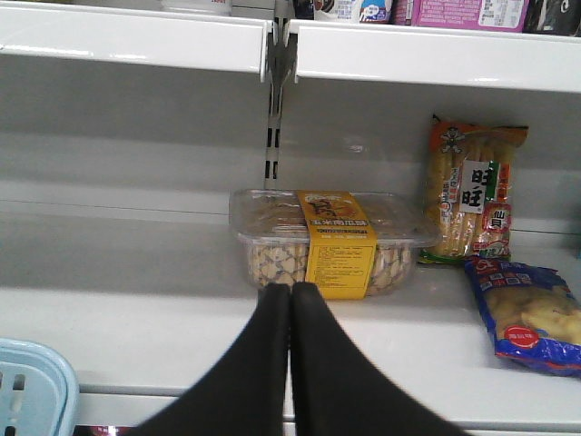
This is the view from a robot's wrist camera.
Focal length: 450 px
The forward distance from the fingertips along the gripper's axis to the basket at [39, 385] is 17 centimetres.
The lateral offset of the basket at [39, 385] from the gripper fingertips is 19 centimetres to the left.
